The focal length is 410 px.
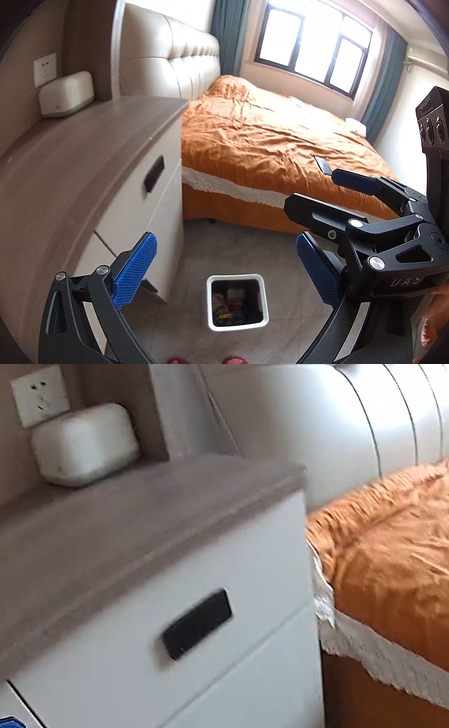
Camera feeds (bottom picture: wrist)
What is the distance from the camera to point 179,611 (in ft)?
1.131

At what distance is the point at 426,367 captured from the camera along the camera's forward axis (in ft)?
3.264

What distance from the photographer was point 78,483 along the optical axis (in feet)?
1.676

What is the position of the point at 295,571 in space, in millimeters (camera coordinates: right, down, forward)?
(78, 27, 441)

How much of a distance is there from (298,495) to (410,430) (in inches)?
26.06

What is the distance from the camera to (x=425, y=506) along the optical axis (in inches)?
32.88

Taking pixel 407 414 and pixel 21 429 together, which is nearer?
pixel 21 429

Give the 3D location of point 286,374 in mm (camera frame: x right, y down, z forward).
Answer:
(97, -310, 672)

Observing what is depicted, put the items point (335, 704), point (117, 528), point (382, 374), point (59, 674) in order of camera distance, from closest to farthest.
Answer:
point (59, 674)
point (117, 528)
point (335, 704)
point (382, 374)

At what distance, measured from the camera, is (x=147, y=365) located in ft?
1.519

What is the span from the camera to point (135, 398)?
20.14 inches

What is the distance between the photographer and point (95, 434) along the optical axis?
49.9 centimetres

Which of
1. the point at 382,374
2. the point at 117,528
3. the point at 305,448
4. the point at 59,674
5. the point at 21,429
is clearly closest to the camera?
the point at 59,674

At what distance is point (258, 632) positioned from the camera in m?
0.423

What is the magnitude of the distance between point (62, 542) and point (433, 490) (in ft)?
2.826

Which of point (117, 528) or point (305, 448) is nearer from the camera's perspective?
point (117, 528)

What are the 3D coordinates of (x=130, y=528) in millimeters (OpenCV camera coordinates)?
(-81, -17, 344)

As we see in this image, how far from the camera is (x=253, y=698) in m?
0.447

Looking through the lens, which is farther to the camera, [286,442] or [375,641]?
[286,442]

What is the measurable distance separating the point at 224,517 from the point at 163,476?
0.529ft

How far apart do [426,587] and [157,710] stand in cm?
47.2

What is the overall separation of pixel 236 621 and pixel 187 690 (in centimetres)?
8.3

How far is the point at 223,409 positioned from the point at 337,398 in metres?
0.230
